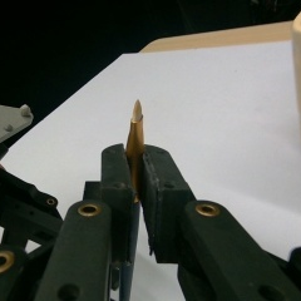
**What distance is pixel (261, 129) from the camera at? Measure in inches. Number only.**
11.1

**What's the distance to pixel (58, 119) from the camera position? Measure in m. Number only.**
0.489

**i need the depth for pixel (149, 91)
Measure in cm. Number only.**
43.4

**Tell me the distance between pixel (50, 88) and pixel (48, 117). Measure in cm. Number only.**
70.8

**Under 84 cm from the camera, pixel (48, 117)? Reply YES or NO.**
YES

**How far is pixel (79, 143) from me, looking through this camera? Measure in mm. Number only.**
394

